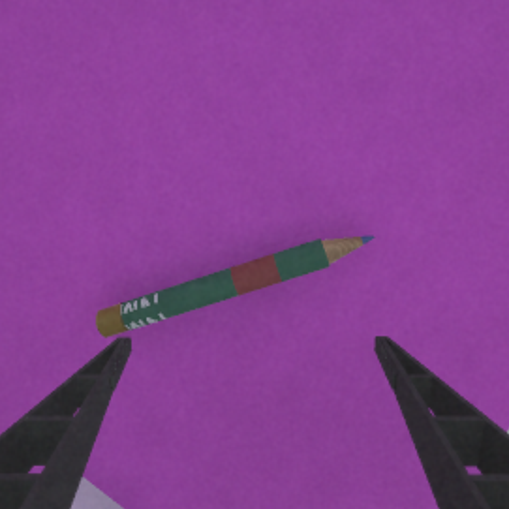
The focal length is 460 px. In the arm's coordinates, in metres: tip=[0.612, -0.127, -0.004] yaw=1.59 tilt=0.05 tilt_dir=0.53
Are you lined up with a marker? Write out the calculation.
Marker: at (224, 284)
Spot straight below the gripper: (247, 236)
Offset right in the picture ≈ -0.012 m
Offset up in the picture ≈ -0.019 m
Picture right, in the arm's axes = (cos(yaw), sin(yaw)) = (cos(1.59), sin(1.59)) = (-0.019, 1.000)
Picture up, in the arm's axes = (-sin(yaw), cos(yaw)) = (-1.000, -0.019)
Move = offset right · picture right + offset up · picture up = -0.012 · (-0.019, 1.000) + (-0.019) · (-1.000, -0.019) = (0.019, -0.012) m
Goal = tip + move = (0.612, -0.127) + (0.019, -0.012) = (0.631, -0.139) m
Distance to move = √(0.019² + (-0.012)²) = 0.022 m
Lined up (within 0.02 m)? 0.022 ≥ 0.02, so no
